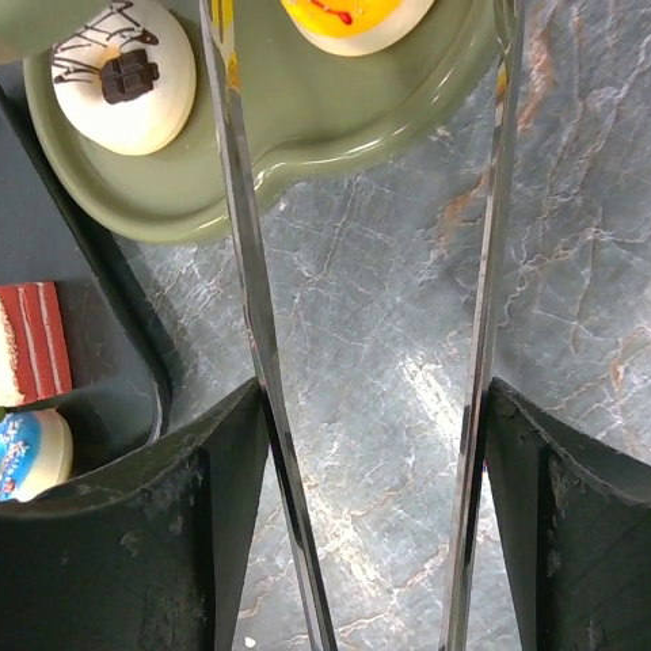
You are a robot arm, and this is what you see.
the cake slice at (21, 356) left-right relation to gripper ... Left.
jaw tips to the cake slice at (21, 356) forward along the gripper's pointing direction ... 9.1 cm.
